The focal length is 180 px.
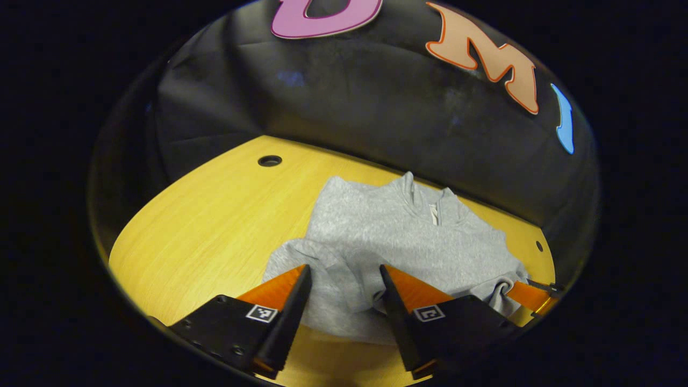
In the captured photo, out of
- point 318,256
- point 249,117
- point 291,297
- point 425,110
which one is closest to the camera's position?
point 291,297

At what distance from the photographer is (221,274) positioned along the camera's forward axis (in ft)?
0.454

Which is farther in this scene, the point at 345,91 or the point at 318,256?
the point at 345,91

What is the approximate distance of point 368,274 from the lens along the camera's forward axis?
13.6 cm

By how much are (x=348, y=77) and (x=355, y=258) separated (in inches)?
13.09

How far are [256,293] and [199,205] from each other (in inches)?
8.95

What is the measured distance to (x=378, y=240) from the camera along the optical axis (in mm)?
177

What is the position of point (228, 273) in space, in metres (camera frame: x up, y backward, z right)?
(-0.099, -0.143, -0.130)

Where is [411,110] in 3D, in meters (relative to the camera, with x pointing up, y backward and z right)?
(0.179, -0.263, 0.124)

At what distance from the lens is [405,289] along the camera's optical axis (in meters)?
0.093

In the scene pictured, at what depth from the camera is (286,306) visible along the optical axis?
73 mm

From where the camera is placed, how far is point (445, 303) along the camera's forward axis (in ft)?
0.207

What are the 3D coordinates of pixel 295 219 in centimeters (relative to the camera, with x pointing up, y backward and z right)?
(-3.5, -22.7, -6.7)

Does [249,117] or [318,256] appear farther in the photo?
[249,117]

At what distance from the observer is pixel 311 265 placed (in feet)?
0.462

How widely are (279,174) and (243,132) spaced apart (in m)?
0.289

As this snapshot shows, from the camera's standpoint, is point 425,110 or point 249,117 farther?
point 249,117

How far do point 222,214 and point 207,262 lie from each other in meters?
0.088

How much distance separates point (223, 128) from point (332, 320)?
24.45 inches

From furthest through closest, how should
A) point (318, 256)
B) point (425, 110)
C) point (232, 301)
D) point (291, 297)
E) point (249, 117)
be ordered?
point (249, 117) > point (425, 110) > point (318, 256) > point (291, 297) > point (232, 301)

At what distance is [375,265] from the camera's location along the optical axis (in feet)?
0.473

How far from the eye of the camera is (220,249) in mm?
164

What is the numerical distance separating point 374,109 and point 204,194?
0.361 m
